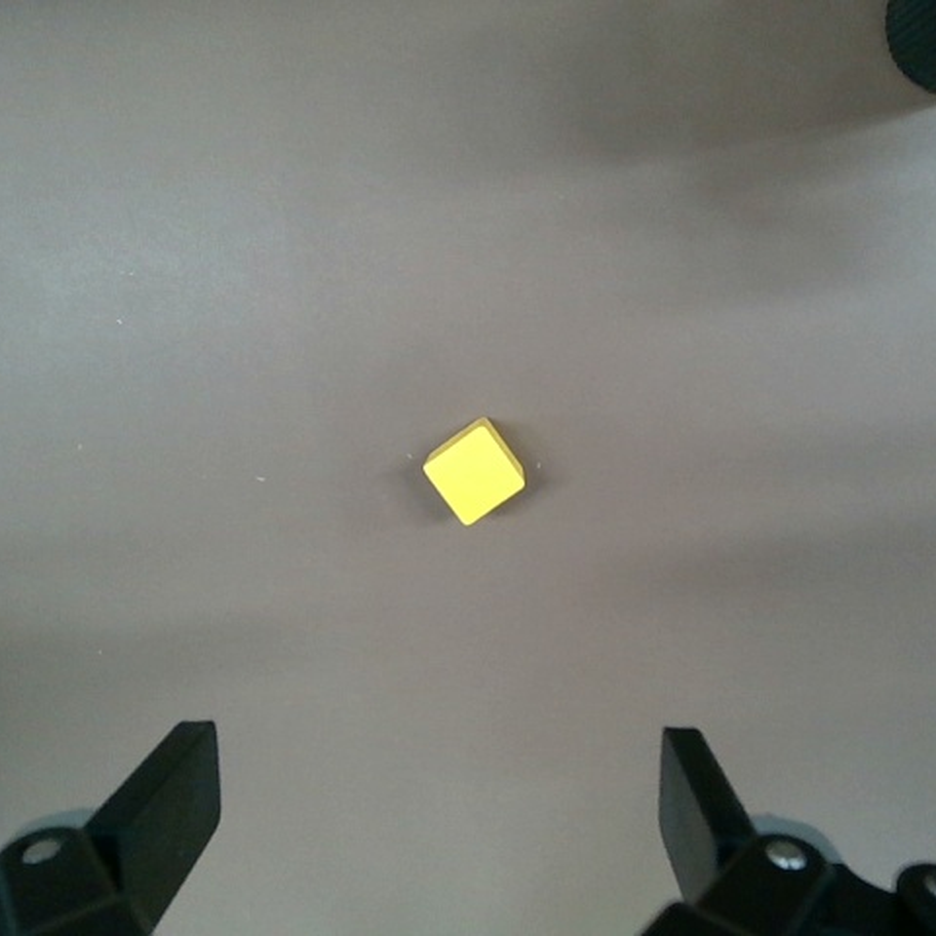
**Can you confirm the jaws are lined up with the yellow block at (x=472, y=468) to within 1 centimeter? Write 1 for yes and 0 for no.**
0

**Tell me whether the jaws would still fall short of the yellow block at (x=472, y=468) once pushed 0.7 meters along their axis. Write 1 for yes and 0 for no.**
0

